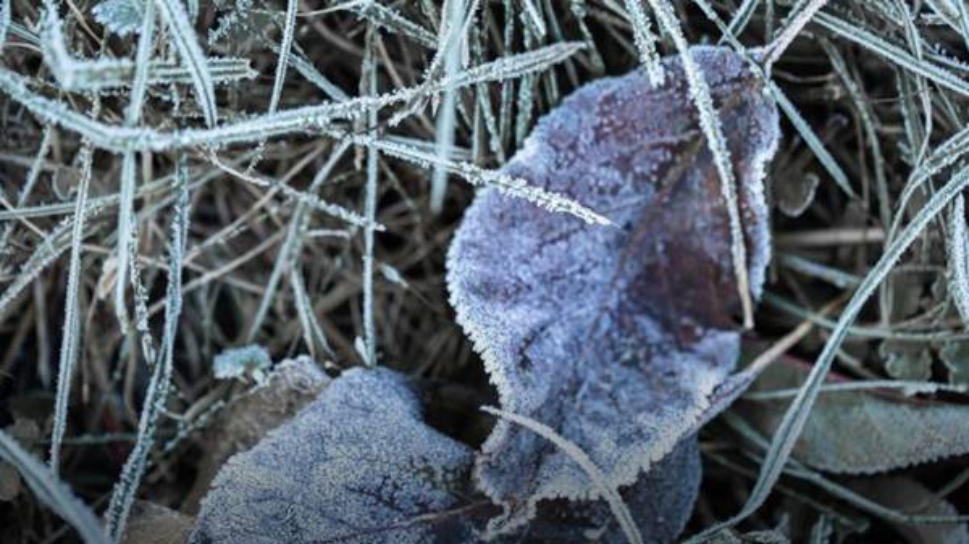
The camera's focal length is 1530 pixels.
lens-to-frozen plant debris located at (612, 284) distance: 22.2 cm
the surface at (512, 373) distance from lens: 20.9 cm
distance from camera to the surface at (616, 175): 22.0 cm
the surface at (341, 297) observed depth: 24.8 cm
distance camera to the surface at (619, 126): 21.9 cm
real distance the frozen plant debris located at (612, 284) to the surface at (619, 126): 2.3 cm
